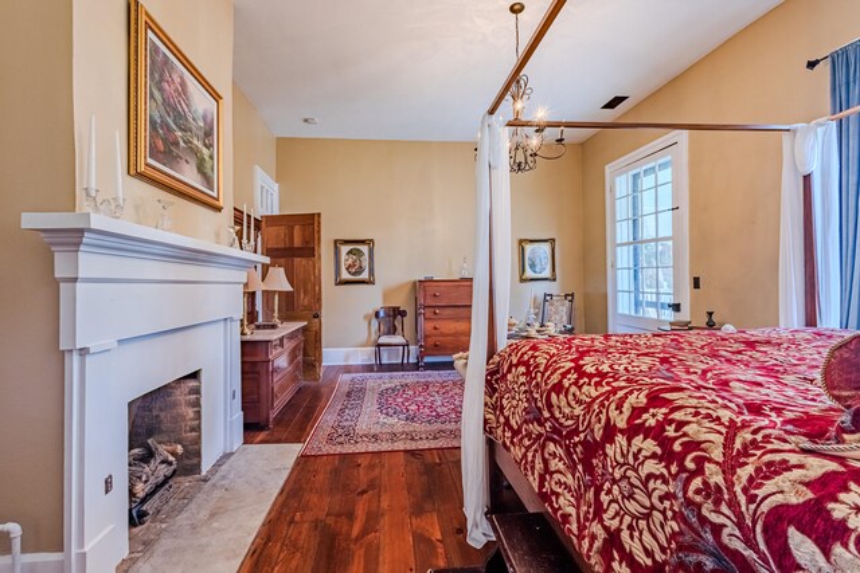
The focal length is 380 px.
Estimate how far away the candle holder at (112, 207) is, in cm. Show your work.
Edges: (97, 207), (124, 207)
Real size ≈ 10.7 cm
Size in pixels = 124 − 97 = 27 px
Distance = focal length × real size / size in pixels = 380 × 10.7 / 27 = 150.6 cm
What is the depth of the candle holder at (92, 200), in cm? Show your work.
Edges: (91, 188), (92, 213)
Real size ≈ 9.2 cm
Size in pixels = √((92 − 91)² + (213 − 188)²) = 25 px
Distance = focal length × real size / size in pixels = 380 × 9.2 / 25 = 139.8 cm
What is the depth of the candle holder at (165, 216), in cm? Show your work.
Edges: (164, 199), (163, 230)
Real size ≈ 15.6 cm
Size in pixels = √((164 − 163)² + (230 − 199)²) = 31 px
Distance = focal length × real size / size in pixels = 380 × 15.6 / 31 = 191.2 cm
